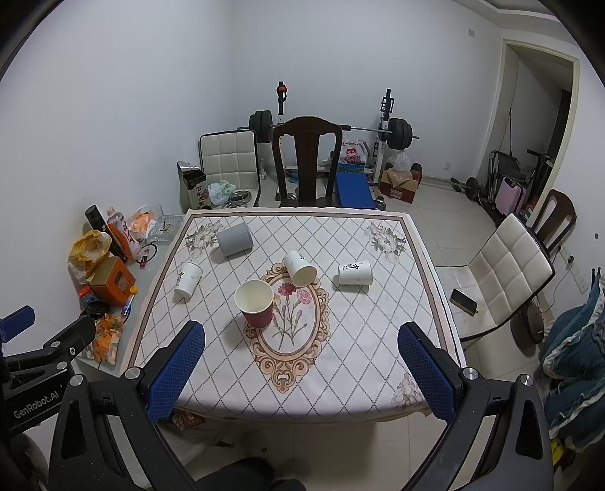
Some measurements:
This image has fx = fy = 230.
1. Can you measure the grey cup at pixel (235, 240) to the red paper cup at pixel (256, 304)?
24.4 centimetres
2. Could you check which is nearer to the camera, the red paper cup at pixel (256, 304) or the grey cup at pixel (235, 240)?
the red paper cup
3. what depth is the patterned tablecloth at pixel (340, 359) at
49.8 centimetres
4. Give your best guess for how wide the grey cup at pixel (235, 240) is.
10.0 centimetres
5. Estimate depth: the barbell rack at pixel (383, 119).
181.3 centimetres
